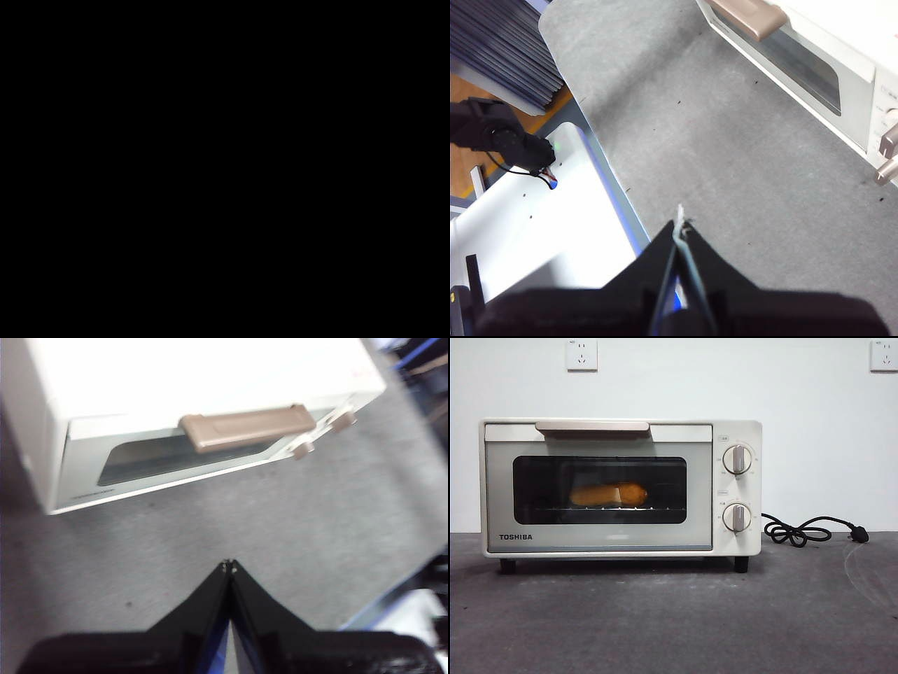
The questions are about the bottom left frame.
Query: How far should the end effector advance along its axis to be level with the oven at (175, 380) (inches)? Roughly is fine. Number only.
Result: 5
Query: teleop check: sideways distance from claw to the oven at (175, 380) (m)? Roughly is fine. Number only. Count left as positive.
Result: 0.04
